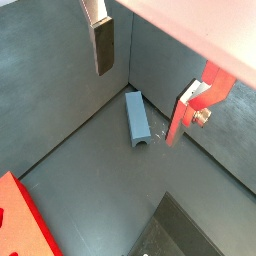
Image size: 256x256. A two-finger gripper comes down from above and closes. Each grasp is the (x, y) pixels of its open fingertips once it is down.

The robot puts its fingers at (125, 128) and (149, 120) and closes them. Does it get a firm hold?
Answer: Yes

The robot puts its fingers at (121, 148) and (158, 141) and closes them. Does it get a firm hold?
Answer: No

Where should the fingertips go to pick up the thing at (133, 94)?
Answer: [[123, 122], [149, 117]]

